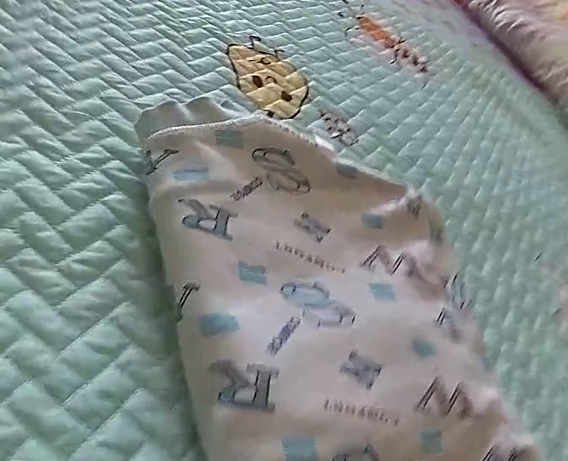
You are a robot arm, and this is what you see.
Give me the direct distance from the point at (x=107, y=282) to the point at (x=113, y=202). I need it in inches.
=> 1.8
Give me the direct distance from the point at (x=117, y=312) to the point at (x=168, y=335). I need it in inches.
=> 0.9
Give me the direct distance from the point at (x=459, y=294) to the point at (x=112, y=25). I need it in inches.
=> 11.0
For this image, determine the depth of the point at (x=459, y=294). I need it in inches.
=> 11.4
